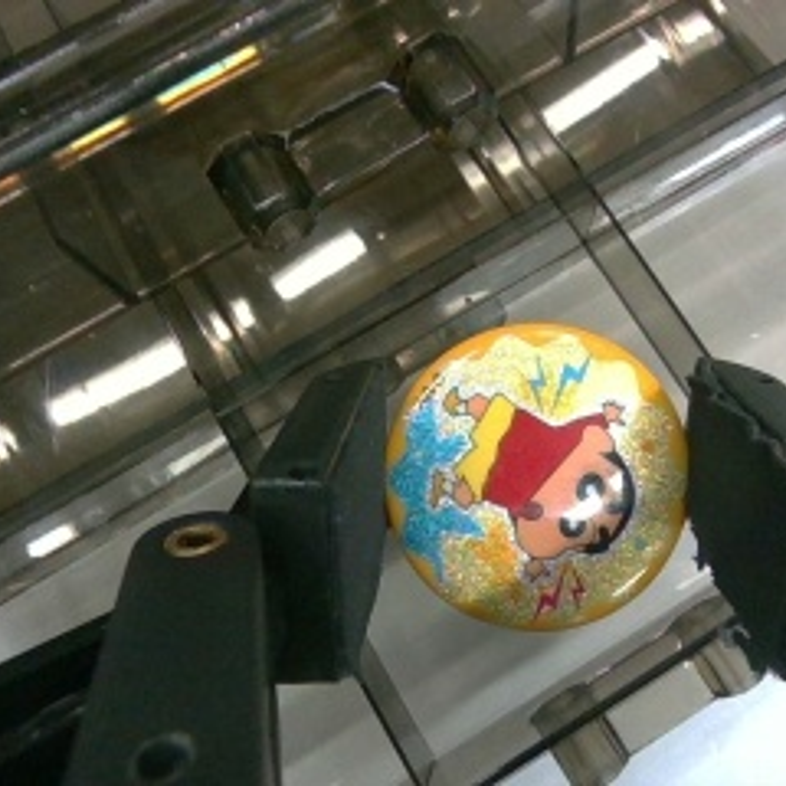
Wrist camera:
From where this photo was taken, how far away is the round badge at (535, 460)?
Answer:
9.1 centimetres.
Please work out how wide the round badge at (535, 460) is.
Answer:
3.9 centimetres.
